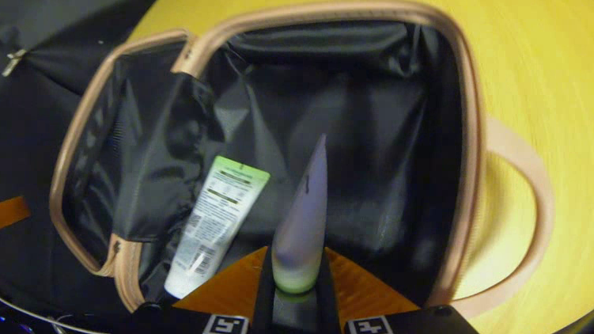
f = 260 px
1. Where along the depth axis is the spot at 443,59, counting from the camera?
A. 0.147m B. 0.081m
A.
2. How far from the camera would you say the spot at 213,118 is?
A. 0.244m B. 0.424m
A.
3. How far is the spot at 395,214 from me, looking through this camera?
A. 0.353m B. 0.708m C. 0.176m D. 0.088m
C.
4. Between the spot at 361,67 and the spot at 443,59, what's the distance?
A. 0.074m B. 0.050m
A.
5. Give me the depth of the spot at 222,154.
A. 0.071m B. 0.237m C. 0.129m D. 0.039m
B.
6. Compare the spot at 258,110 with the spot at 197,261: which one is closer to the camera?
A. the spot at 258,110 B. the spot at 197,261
B.
